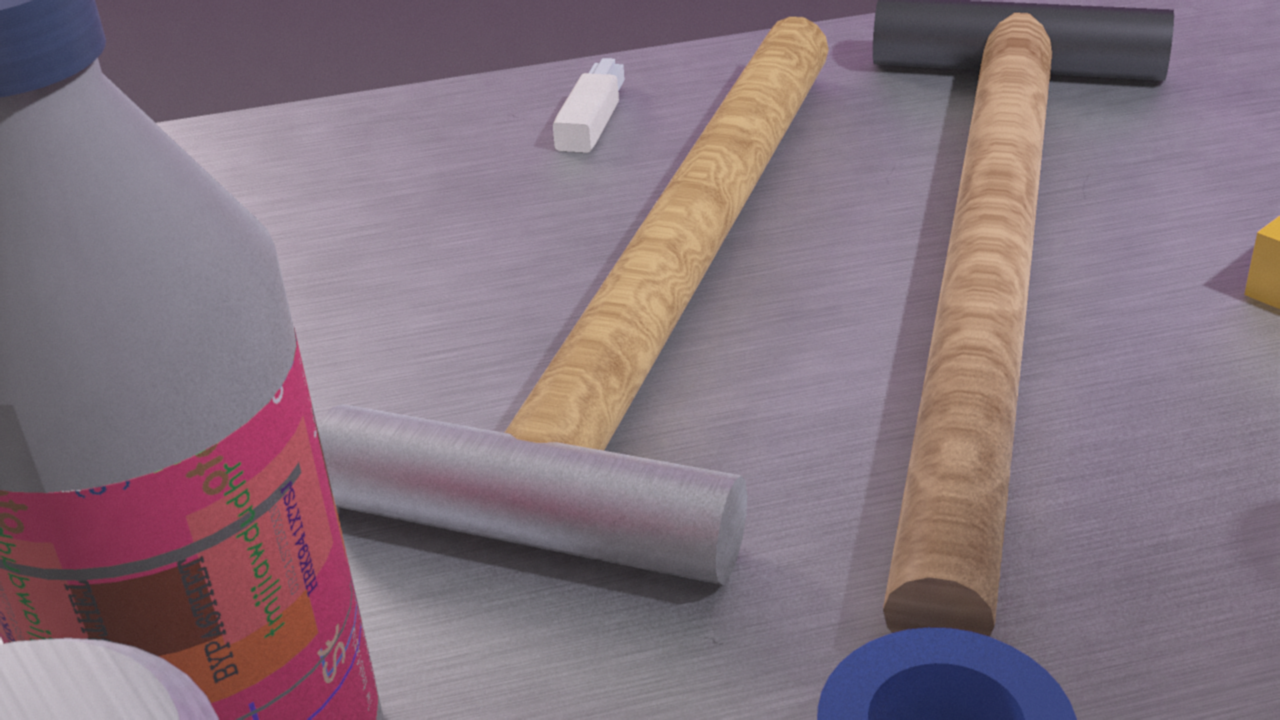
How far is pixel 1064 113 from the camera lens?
1.859 ft

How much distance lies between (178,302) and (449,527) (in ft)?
0.513

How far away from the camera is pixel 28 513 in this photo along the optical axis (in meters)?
0.251

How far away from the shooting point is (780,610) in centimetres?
36.8

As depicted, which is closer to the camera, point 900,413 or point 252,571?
point 252,571

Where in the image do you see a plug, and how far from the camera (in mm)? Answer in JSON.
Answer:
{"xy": [588, 107], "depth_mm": 566}

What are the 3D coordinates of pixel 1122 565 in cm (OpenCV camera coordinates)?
(11.8, 5.0, 37.4)

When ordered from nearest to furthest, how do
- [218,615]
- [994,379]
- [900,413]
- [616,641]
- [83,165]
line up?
[83,165] → [218,615] → [616,641] → [994,379] → [900,413]

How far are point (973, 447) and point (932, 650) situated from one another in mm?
63

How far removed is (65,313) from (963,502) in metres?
0.209

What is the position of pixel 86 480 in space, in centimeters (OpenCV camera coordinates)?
(-8.9, 1.9, 24.7)

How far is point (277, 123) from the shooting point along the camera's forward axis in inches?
23.53

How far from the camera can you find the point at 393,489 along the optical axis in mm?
387

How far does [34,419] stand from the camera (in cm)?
23.9

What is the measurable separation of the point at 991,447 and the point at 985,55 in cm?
23.7

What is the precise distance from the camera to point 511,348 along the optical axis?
46.4 cm

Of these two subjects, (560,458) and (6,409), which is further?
(560,458)

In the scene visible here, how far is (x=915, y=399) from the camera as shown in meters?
0.432
